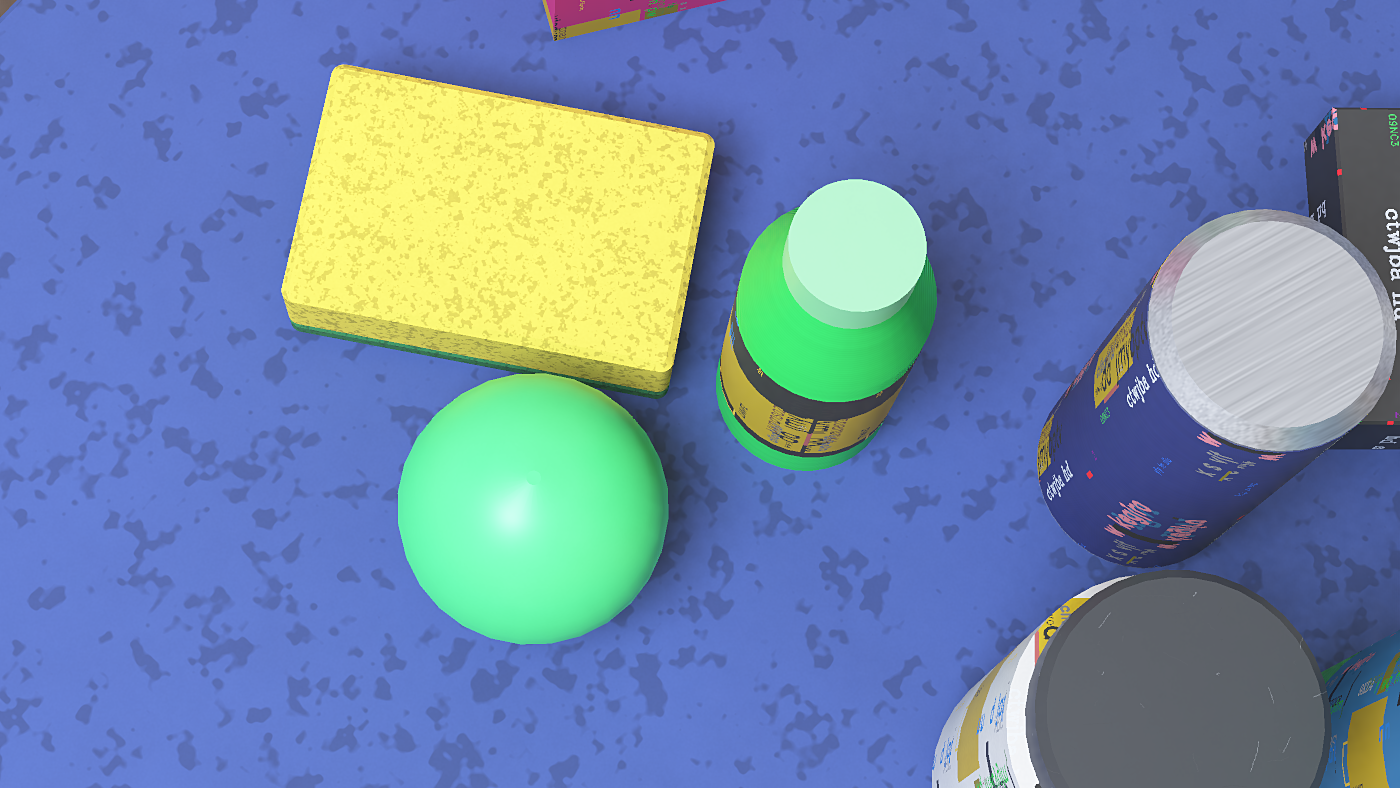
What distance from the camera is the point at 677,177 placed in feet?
2.174

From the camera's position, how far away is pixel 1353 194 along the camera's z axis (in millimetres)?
674

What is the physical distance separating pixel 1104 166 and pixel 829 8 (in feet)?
0.278

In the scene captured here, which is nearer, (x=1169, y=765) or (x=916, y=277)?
(x=1169, y=765)

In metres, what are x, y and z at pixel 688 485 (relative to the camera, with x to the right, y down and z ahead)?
(-0.003, 0.023, 0.672)

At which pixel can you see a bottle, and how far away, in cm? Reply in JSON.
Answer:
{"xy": [826, 326], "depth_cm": 58.0}

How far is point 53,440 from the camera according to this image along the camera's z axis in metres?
0.665

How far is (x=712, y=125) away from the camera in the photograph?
2.289ft

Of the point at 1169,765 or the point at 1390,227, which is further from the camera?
the point at 1390,227

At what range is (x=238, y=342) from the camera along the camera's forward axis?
2.213ft

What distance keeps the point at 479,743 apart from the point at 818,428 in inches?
4.55

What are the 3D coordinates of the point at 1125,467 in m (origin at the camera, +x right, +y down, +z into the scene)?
(0.097, 0.017, 0.602)

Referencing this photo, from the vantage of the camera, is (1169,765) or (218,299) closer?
(1169,765)

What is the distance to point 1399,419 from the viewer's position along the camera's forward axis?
0.659 metres

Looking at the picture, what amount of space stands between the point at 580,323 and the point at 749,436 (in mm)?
52

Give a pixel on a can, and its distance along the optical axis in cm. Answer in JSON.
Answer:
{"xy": [1216, 387], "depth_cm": 54.7}

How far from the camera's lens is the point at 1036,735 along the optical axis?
1.742ft

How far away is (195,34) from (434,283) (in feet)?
0.344

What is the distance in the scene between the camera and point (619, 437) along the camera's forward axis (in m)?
0.617
